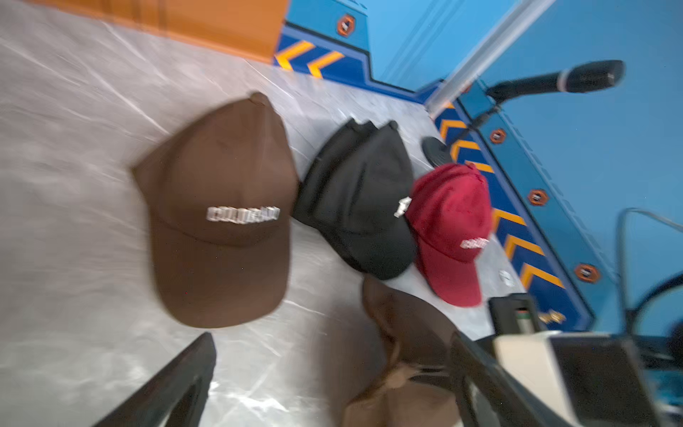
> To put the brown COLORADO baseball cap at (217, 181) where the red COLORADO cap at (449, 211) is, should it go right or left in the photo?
right
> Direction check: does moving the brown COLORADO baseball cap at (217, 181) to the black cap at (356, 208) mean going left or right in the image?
right
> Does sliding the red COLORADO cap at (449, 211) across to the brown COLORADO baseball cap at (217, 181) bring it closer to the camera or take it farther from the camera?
closer
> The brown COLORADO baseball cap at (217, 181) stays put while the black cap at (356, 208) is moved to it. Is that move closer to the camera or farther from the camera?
closer
